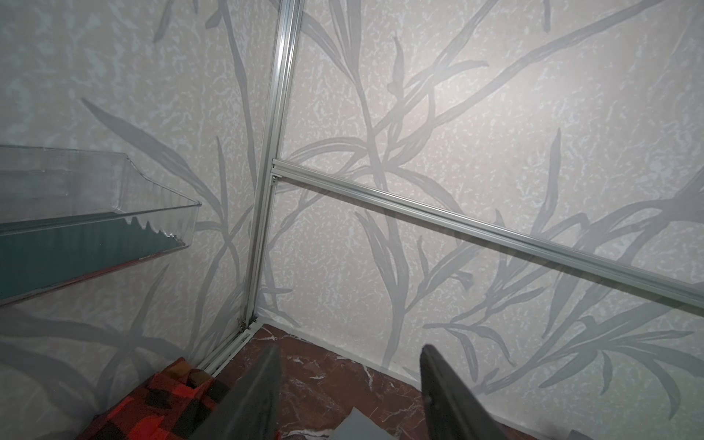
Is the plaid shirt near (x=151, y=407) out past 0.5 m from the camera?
nope
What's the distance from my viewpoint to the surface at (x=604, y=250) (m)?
0.484
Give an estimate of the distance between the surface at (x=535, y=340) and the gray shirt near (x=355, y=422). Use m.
0.422
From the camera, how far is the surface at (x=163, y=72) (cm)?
32.5
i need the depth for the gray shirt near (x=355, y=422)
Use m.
0.470
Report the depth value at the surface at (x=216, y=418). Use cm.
6.2
